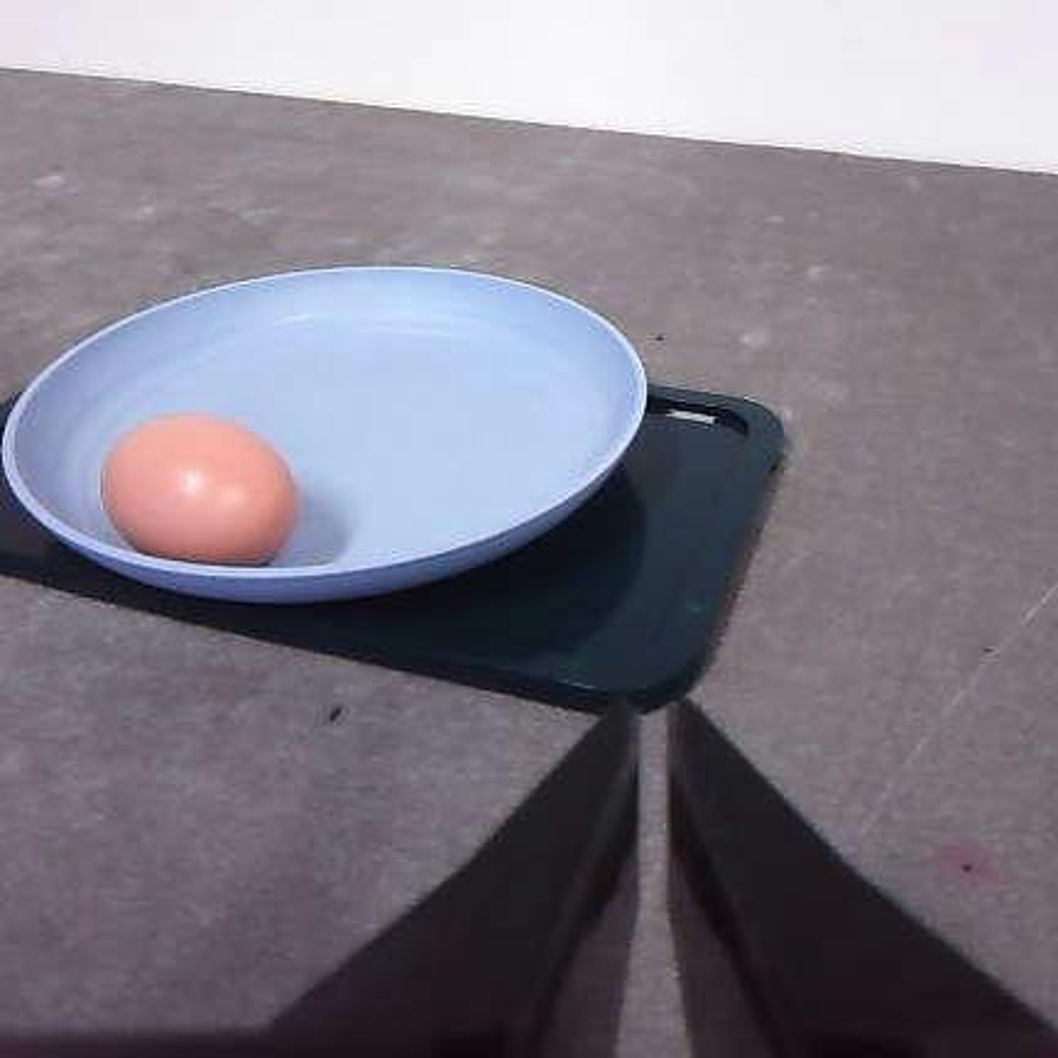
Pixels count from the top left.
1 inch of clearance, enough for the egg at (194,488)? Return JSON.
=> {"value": false}
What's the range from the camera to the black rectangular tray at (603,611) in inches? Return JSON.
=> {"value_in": 12.5}
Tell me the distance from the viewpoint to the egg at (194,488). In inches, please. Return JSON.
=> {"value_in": 11.7}
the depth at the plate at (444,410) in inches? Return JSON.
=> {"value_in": 15.6}
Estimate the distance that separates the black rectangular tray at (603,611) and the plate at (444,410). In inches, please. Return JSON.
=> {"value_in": 4.6}
